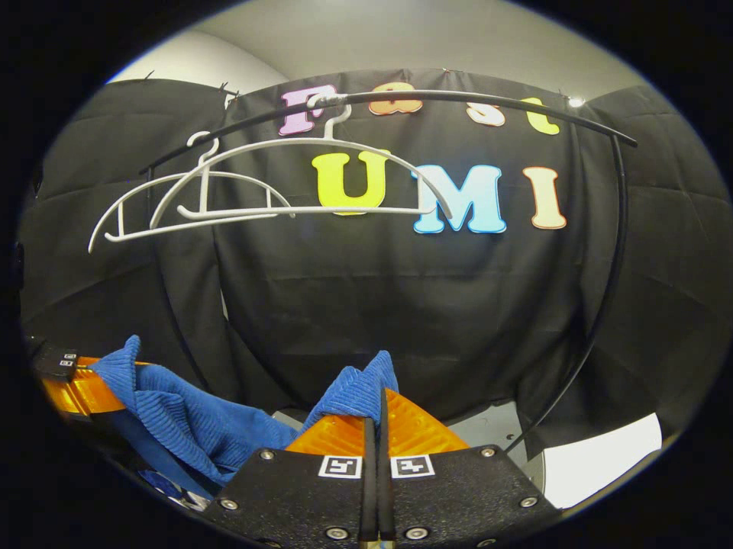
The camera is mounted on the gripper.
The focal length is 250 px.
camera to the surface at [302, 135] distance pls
87.3 cm

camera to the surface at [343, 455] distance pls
7.1 cm

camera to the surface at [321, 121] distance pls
85.4 cm

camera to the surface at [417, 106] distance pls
78.9 cm

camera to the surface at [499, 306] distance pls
86.0 cm

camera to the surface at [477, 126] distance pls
75.9 cm

